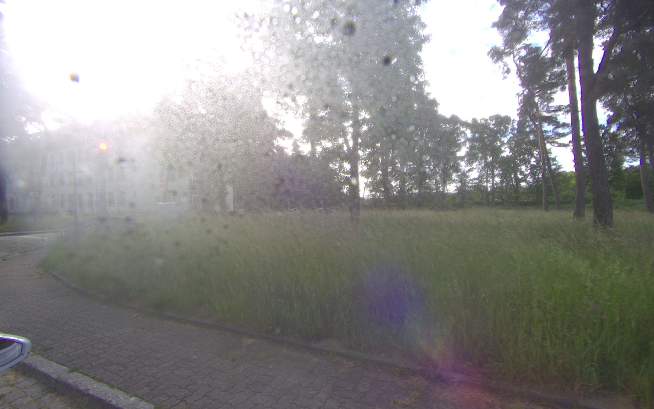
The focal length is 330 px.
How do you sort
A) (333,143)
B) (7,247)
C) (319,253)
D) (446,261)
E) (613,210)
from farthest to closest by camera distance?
(333,143), (7,247), (613,210), (319,253), (446,261)

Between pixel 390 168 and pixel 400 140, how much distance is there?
31990 millimetres

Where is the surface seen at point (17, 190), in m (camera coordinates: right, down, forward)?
(-61.99, -3.83, 66.80)

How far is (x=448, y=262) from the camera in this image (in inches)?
142

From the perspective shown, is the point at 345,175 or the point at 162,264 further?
the point at 345,175

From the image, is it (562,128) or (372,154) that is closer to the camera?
(372,154)

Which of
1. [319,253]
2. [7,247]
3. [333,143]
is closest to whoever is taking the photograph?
[319,253]

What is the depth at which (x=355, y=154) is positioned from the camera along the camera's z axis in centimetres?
1960

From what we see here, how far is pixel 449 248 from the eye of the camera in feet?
13.6

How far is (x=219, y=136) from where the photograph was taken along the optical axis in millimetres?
15138

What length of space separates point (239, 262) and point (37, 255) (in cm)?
1006

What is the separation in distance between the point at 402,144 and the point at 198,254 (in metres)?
17.1

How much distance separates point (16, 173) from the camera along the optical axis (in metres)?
66.8

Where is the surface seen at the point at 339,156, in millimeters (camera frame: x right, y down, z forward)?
(706, -3066, 19663)

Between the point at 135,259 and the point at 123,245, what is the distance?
5.08 ft

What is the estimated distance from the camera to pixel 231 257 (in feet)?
16.7

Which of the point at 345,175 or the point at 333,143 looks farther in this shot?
the point at 333,143

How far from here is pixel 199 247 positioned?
546cm

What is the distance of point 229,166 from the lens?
24.2 meters

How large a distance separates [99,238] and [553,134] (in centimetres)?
5328

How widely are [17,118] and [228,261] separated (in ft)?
96.4

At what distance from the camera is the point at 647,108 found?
29.2 feet

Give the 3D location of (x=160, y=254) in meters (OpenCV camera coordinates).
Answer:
(-3.12, 0.78, 6.24)
